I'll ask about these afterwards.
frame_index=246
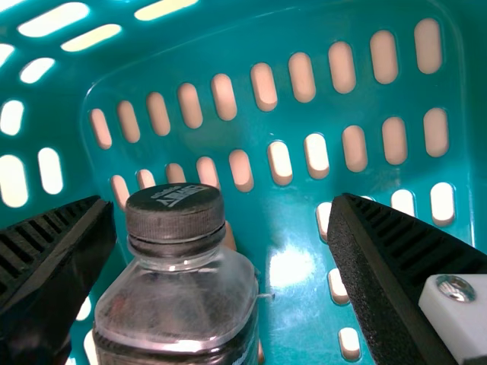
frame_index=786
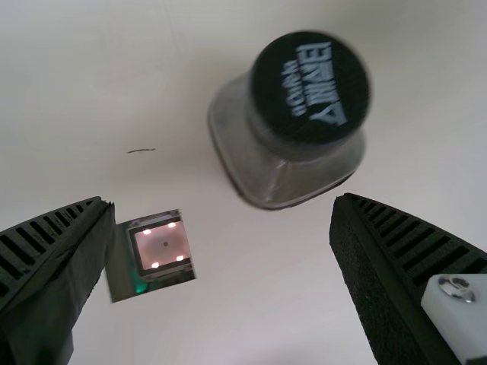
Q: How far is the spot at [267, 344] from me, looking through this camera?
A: 23.8 cm, roughly.
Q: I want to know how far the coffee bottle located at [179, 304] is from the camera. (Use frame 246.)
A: The camera is 10.8 cm from the coffee bottle located at [179, 304].
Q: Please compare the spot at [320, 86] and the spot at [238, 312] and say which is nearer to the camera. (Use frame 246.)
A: The spot at [238, 312].
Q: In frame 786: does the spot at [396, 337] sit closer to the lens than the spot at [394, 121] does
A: Yes
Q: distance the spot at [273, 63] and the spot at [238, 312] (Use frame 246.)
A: Roughly 11.0 cm.
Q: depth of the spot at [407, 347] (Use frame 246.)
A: Looks like 6.2 cm.
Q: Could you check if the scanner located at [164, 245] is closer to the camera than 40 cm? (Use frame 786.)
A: Yes
